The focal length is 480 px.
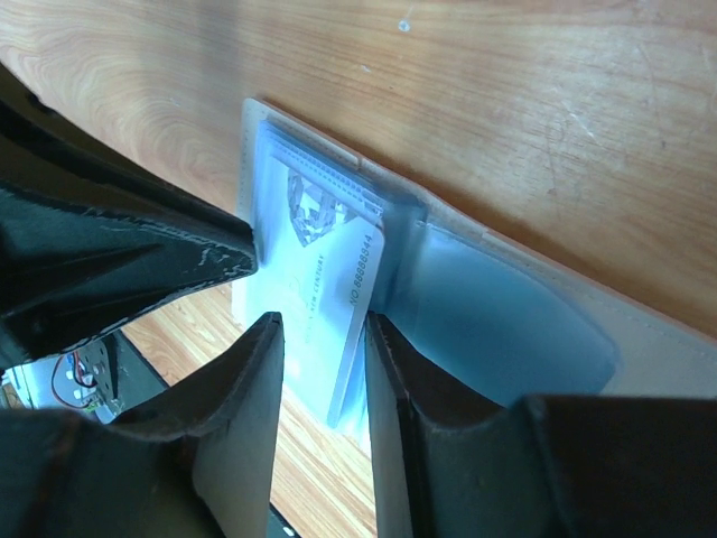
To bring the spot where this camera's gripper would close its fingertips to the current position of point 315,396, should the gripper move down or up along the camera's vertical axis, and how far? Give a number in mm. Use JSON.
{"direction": "down", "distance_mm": 30}

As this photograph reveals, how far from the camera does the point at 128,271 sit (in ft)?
0.494

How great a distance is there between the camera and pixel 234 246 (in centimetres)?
16.1

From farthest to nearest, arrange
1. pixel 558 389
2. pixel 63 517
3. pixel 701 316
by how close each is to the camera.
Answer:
pixel 558 389
pixel 701 316
pixel 63 517

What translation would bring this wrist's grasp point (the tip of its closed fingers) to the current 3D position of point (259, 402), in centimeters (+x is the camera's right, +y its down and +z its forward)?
(-0.2, 1.0, -5.4)

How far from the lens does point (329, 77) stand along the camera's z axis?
14.5cm

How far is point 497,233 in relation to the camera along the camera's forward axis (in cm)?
12.4

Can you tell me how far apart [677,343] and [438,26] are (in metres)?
0.090

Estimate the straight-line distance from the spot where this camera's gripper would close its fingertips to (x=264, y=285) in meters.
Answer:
0.042

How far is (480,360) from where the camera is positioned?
13.8 cm

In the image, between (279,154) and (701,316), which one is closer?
(701,316)

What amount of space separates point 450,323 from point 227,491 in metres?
0.087

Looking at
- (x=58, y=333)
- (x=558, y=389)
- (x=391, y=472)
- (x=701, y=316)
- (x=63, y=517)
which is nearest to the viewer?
(x=63, y=517)

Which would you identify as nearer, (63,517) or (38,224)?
(63,517)

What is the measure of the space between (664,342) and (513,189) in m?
0.046

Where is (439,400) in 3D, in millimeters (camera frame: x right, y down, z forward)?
(13, 22, 81)

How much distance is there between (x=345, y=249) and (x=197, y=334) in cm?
15.6

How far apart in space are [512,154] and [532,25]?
0.027m

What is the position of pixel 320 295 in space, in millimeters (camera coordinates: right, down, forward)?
(-13, 9, 159)

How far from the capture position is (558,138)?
0.356 feet

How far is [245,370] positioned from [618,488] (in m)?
0.073

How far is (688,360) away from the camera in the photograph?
0.105 metres

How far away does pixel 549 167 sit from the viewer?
4.39 inches

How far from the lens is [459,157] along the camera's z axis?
12.5cm

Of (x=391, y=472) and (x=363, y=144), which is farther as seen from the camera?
(x=363, y=144)

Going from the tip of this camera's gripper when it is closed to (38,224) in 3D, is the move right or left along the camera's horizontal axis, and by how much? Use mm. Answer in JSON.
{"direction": "left", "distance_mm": 72}

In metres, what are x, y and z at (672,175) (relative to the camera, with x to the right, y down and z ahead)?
(0.061, -0.018, 0.097)
